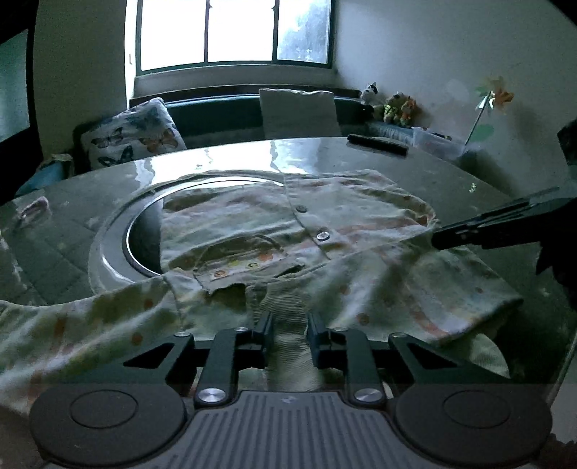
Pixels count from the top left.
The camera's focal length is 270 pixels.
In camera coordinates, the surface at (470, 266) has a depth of 23.3 centimetres.
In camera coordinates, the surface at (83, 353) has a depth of 13.3 centimetres.
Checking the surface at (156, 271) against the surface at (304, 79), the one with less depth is the surface at (156, 271).
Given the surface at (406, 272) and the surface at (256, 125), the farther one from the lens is the surface at (256, 125).
